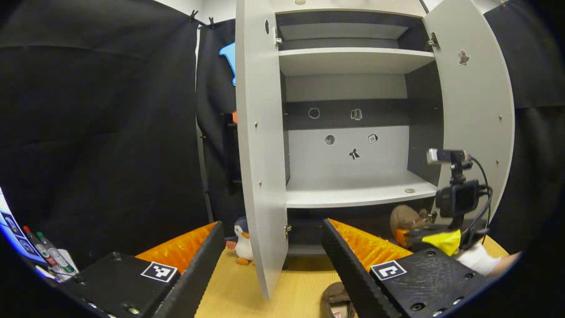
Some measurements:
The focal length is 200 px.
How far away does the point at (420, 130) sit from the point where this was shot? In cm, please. 54.8 cm
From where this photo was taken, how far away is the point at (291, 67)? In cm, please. 55.6 cm
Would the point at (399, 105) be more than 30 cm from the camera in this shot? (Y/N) Y
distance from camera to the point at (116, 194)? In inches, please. 22.0 in
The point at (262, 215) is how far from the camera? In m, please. 0.283 m
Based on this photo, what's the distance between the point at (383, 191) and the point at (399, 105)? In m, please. 0.388 m
